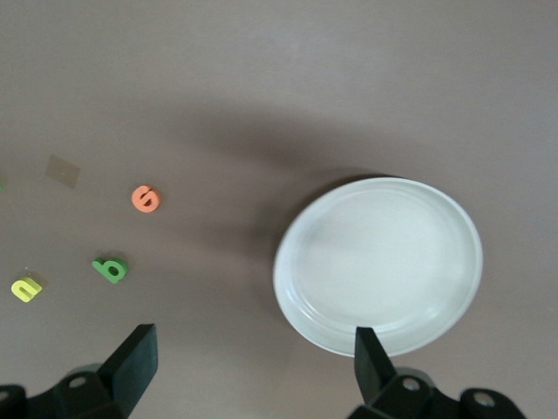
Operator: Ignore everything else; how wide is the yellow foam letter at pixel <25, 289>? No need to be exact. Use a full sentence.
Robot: Edge to edge, the yellow foam letter at pixel <25, 289> spans 24mm.
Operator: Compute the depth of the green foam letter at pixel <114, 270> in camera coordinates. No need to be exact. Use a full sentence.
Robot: The distance between the camera and the green foam letter at pixel <114, 270> comes out to 362mm.
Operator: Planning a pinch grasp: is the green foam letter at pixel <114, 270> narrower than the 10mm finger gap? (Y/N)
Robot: N
